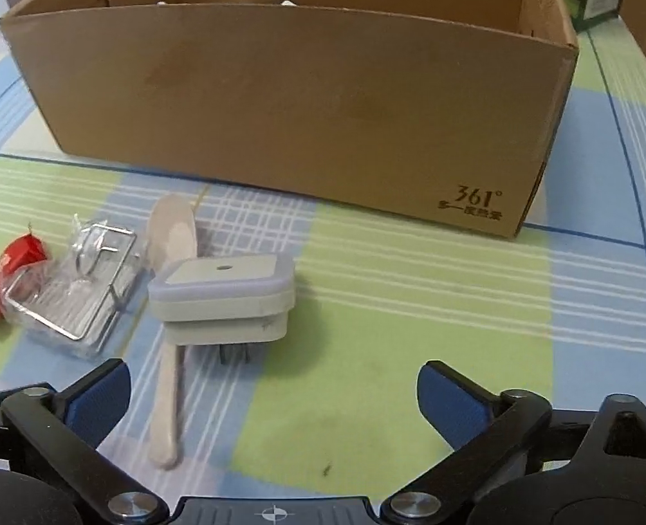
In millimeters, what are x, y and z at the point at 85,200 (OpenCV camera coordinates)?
(-167, -44, 309)

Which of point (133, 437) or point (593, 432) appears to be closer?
point (593, 432)

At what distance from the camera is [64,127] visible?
0.31 meters

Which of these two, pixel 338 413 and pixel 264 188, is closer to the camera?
pixel 338 413

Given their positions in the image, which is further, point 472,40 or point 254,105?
point 254,105

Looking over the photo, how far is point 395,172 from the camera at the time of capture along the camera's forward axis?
25.5cm

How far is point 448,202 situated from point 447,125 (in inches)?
2.16

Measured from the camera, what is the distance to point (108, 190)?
31.4cm

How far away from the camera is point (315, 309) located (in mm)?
253

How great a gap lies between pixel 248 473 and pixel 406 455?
7.2 centimetres

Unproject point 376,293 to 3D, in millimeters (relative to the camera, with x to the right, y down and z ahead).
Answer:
(29, 17, 258)

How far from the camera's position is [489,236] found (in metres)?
0.28

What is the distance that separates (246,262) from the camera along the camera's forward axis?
0.23 m

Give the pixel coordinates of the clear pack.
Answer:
(82, 301)

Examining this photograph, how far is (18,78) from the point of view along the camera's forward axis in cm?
42.0

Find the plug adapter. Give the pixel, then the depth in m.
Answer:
[221, 301], 0.196 m

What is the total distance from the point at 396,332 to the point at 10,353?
0.22m

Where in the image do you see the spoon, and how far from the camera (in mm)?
(165,408), 214 mm

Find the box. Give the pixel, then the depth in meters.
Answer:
(295, 82), 0.223 meters

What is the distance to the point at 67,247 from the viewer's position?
0.28 meters

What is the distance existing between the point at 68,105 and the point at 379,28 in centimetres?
21.9
